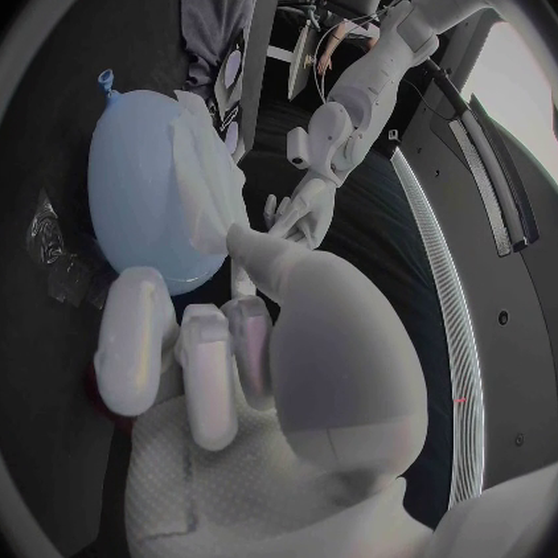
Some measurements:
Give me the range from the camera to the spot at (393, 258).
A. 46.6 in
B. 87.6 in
A.
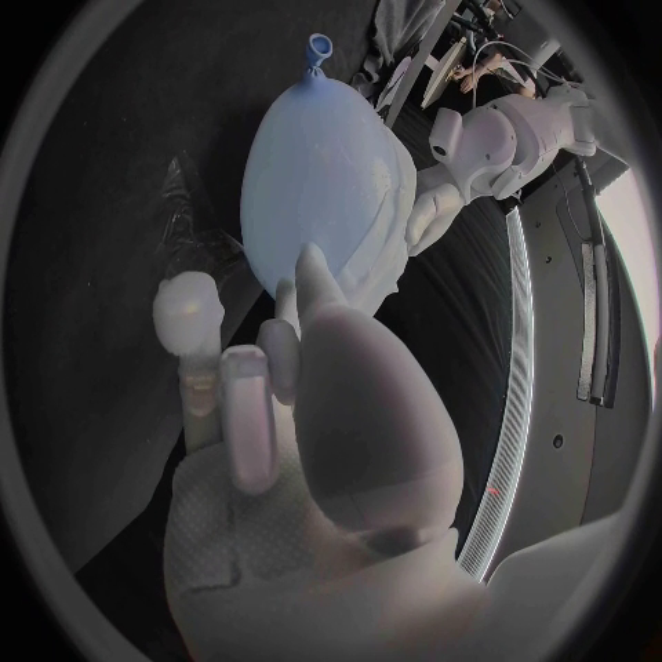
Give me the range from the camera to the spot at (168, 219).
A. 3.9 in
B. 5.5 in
A.
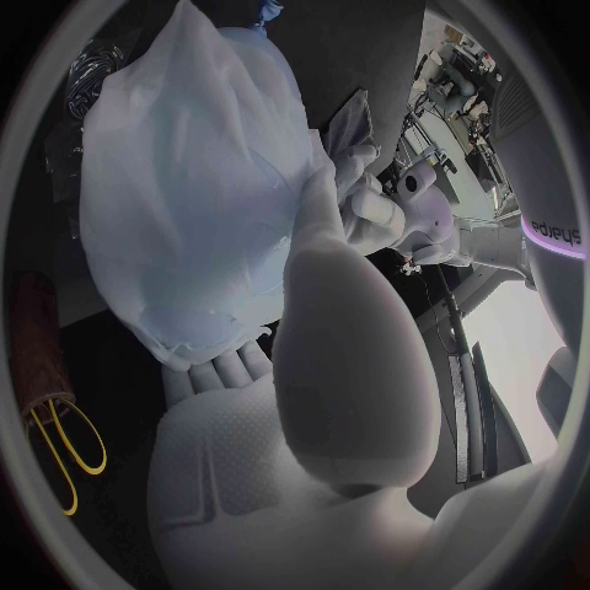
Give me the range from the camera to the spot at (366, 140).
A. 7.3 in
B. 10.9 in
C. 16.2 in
B.
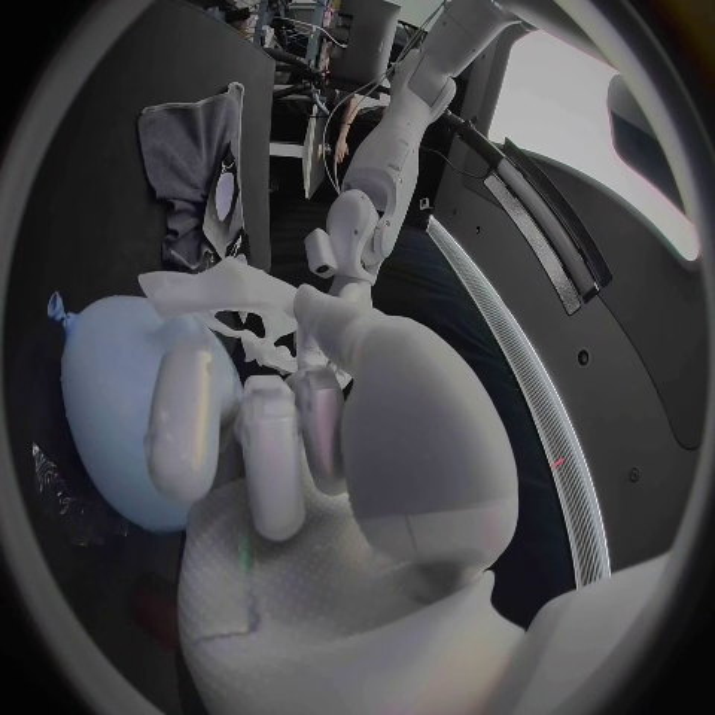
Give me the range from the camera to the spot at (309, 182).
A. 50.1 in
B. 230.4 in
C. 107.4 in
A.
